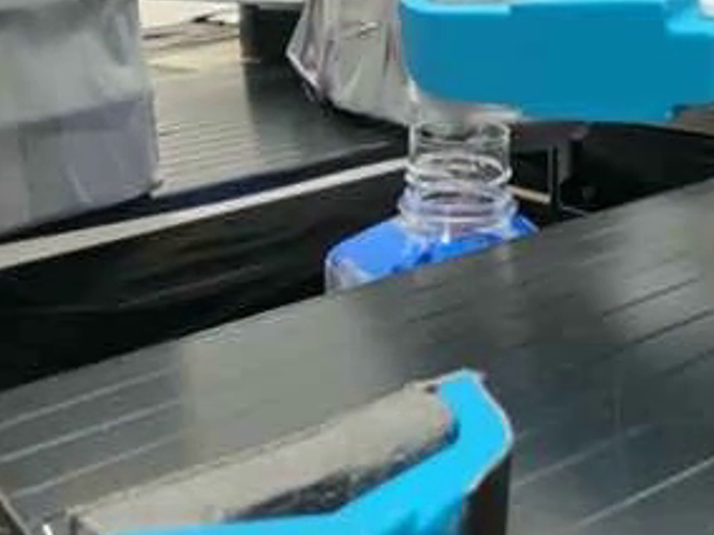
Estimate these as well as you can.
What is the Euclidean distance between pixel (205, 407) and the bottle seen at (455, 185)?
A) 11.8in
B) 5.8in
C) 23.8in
B
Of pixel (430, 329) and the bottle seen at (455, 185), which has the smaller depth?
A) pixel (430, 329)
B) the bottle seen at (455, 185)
A
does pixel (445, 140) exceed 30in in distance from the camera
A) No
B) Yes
A
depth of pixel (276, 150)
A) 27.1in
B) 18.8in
B
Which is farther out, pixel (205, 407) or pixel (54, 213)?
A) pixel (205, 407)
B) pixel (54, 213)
B
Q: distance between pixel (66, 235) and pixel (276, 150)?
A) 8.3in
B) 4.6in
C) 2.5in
B
